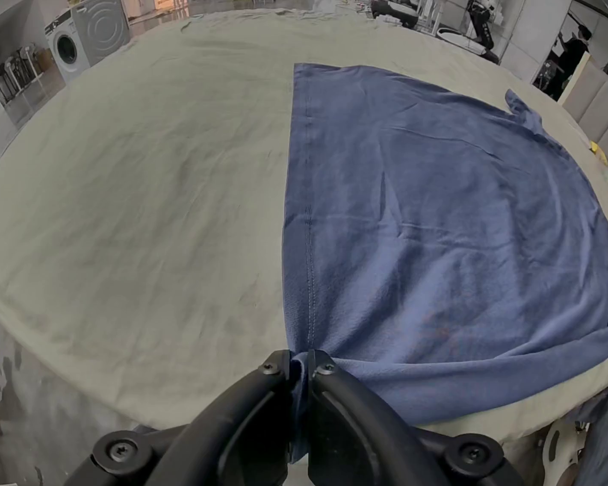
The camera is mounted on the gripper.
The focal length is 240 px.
How far off is the surface at (345, 299) from whoever took this picture (cm)? Answer: 16.1
In terms of distance to the camera, which is greater: the surface at (98, 273) or the surface at (313, 93)? Answer: surface at (313, 93)
What's the spatial distance between the surface at (181, 413) and the surface at (161, 404) (cm)? Answer: 1.5
Find the depth of the surface at (181, 413). Give it in cm. Answer: 11.8
Camera-wise, the surface at (161, 404) or the surface at (386, 159), which is closer? Answer: surface at (161, 404)
What is the distance between the camera and the surface at (172, 416) (cm)? Answer: 11.6
